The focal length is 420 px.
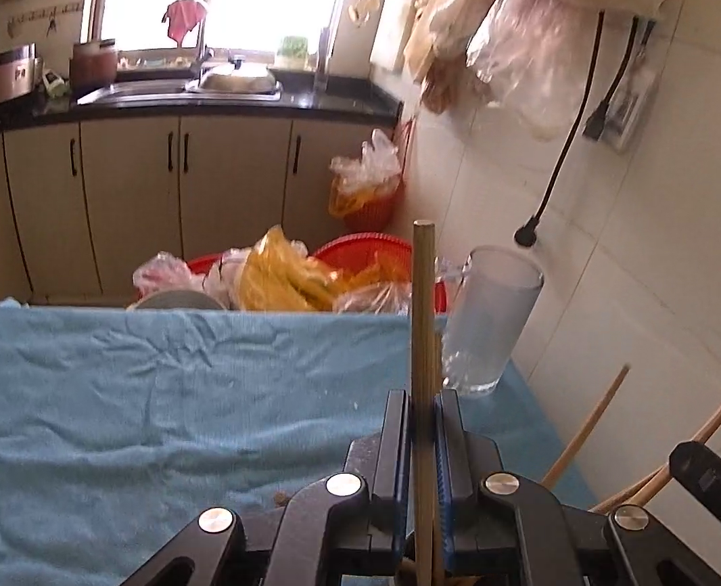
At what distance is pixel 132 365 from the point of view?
1.305 feet

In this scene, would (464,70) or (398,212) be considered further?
(398,212)

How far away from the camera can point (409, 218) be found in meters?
1.16

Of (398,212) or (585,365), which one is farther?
(398,212)

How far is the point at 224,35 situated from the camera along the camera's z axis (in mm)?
1485

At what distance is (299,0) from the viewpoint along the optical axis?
1.46 m

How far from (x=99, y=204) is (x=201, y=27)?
818 millimetres

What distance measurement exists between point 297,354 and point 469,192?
0.56m

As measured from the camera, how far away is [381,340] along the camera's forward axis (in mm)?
497

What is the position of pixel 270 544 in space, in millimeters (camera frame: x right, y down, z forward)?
(-18, 46, 66)

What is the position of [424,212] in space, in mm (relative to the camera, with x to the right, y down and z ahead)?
(164, -212, 1066)

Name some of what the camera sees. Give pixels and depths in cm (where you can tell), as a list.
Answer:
- clear glass jug [490, 317]
- blue cloth [108, 385]: 36.8 cm
- upright wooden chopstick [423, 310]: 13.4 cm

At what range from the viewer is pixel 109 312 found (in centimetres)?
45.0

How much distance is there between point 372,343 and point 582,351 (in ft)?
0.96

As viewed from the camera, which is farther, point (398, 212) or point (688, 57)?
point (398, 212)

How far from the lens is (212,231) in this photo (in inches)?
54.48

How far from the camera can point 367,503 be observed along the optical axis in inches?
2.99

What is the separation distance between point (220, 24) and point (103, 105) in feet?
2.31
